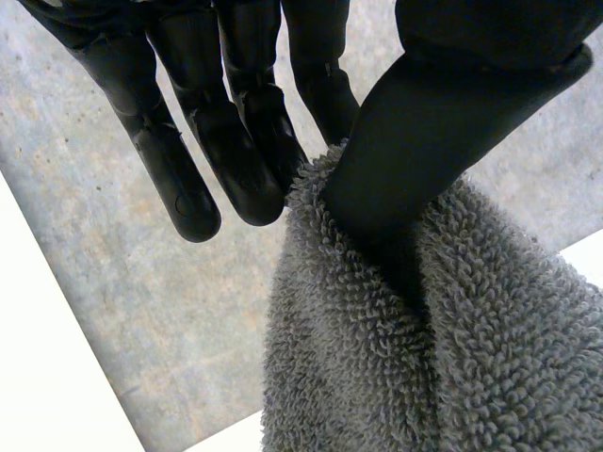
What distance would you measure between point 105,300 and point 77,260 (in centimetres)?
8.2

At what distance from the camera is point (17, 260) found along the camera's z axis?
55.8 cm

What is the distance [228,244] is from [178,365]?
0.228 metres

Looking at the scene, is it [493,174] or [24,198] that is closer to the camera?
[24,198]

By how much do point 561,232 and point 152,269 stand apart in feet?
2.560

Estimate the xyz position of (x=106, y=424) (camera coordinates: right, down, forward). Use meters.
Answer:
(-0.297, 0.297, 0.557)

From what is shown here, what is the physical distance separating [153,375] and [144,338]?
66 millimetres

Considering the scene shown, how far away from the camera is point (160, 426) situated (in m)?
0.635

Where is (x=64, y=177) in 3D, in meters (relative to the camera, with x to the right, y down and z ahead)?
(-0.391, -0.085, 0.603)

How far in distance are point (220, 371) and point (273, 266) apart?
0.679 ft

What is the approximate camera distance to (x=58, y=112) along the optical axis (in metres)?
0.595

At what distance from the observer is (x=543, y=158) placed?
722 mm

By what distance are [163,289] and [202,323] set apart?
0.089 m

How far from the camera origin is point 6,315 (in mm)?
512

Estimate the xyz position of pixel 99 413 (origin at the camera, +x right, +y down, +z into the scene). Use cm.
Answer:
(-30.8, 28.1, 55.6)

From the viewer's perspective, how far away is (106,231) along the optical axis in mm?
618

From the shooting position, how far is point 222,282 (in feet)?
2.118

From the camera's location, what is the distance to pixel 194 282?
640 mm

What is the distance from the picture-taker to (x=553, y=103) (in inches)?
28.40
